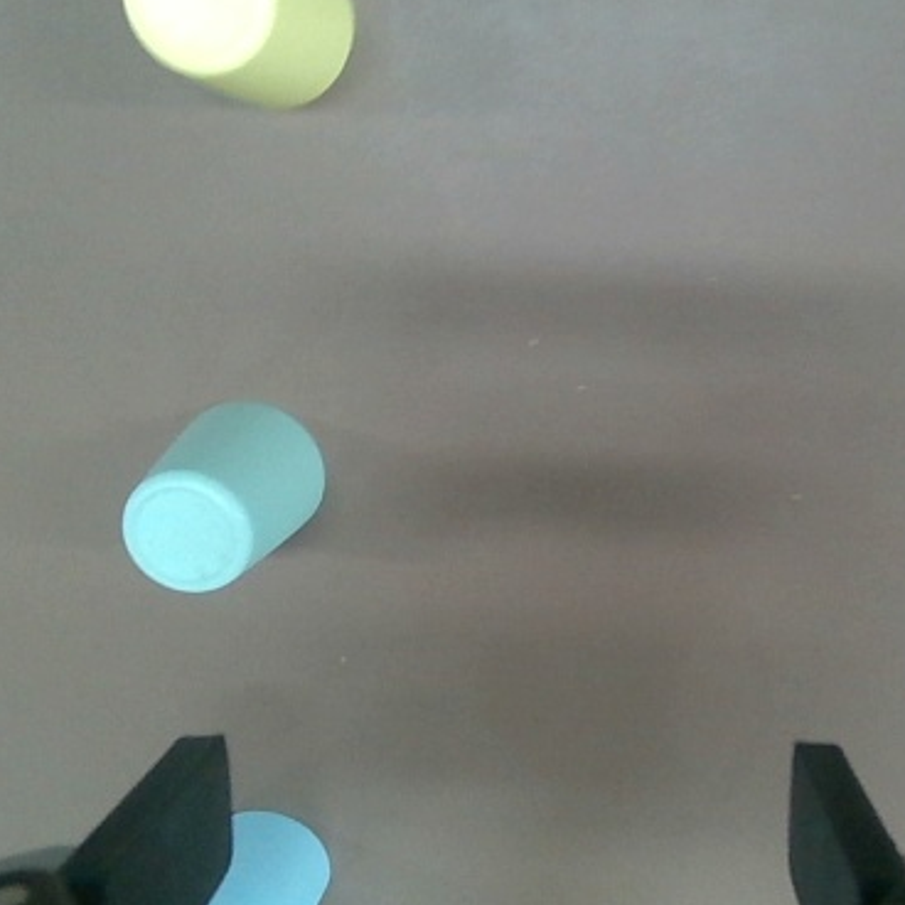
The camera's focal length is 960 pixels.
Which horizontal side of the robot's hand does the mint-green cup at (225,500) occupy in the photo?
left
With respect to the picture, does the yellow cup at (234,6) head down or up to reach the mint-green cup at (225,500)?
down
As seen in the picture, which way should the gripper move horizontally to make room between itself and the yellow cup at (234,6)?
right
